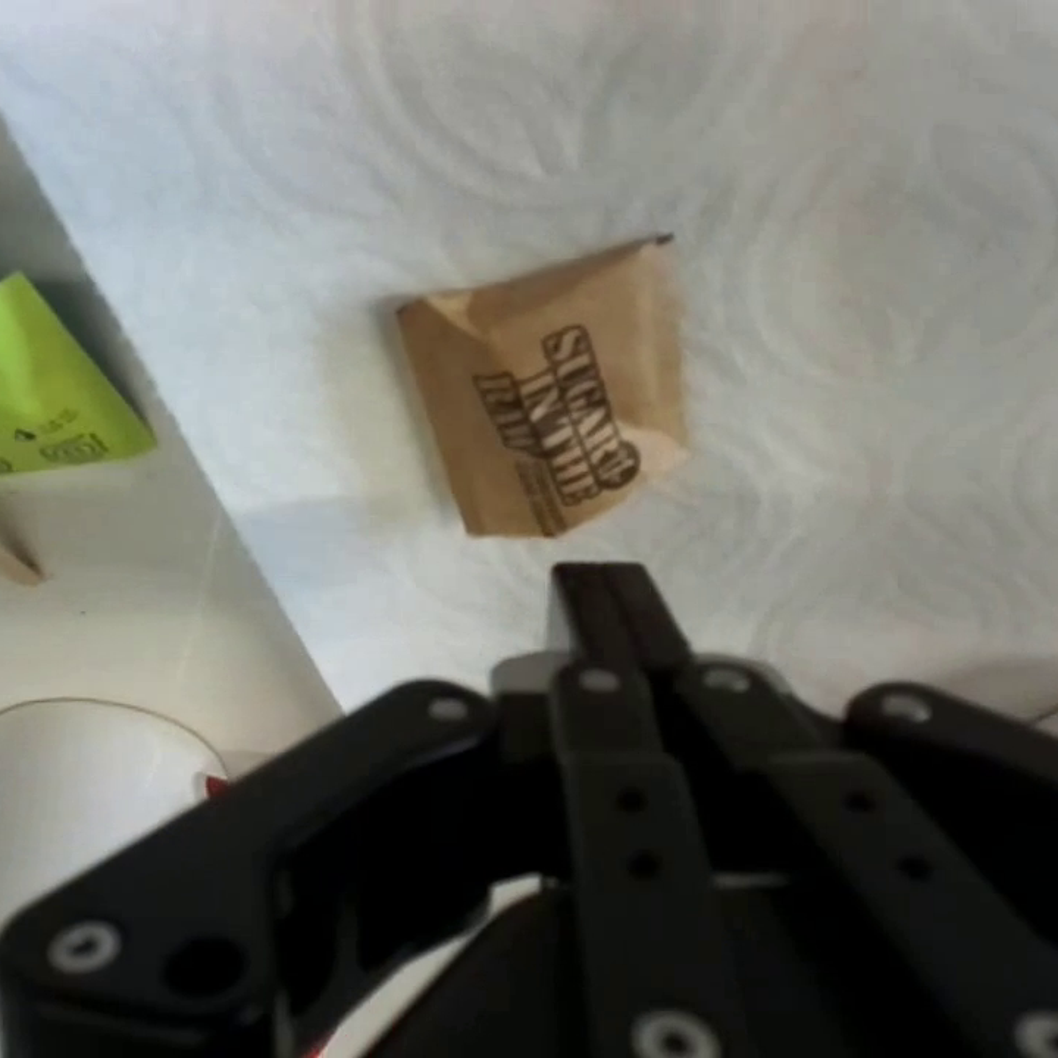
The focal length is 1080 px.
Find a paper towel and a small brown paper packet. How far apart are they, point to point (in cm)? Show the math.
Paper towel: pixel (970, 185), depth ≈ 16.5 cm
Small brown paper packet: pixel (540, 350), depth ≈ 17.8 cm
Offset across the image ≈ 6.8 cm
Depth offset = 17.8 - 16.5 = 1.3 cm
Distance = sqrt(offset across the image^2 + depth offset^2) = sqrt(6.8^2 + 1.3^2) = 6.9 cm
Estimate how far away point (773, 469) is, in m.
0.211
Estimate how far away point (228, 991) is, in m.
0.087
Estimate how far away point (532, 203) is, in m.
0.170
